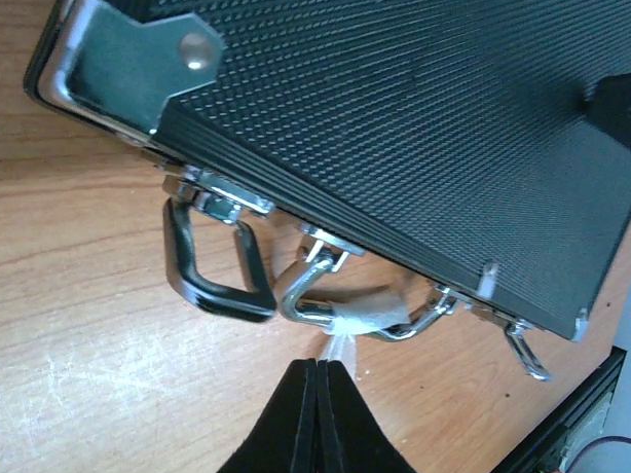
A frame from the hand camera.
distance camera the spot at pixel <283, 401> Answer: Close to 70 mm.
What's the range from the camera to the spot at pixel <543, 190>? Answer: Somewhere near 164 mm.
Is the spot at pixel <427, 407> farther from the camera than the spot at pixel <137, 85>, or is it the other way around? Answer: I'd go with the spot at pixel <427, 407>.
